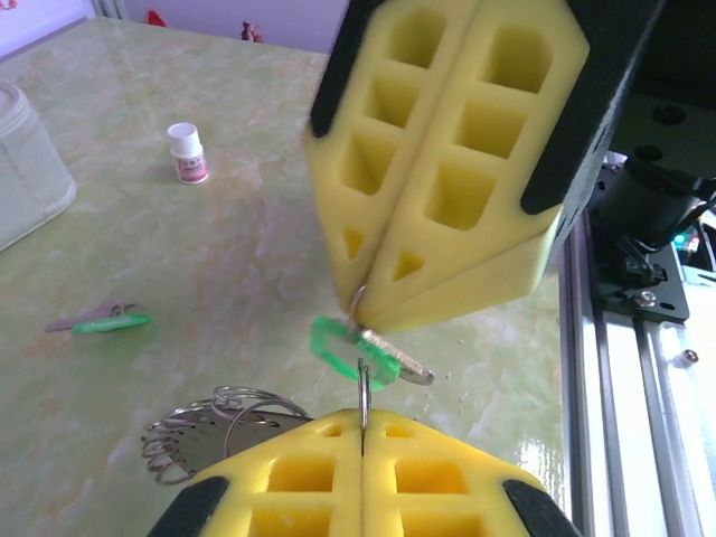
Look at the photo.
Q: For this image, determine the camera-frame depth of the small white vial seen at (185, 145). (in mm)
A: 393 mm
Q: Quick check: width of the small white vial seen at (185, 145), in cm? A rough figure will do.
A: 3 cm
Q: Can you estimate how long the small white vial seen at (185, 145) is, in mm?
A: 57 mm
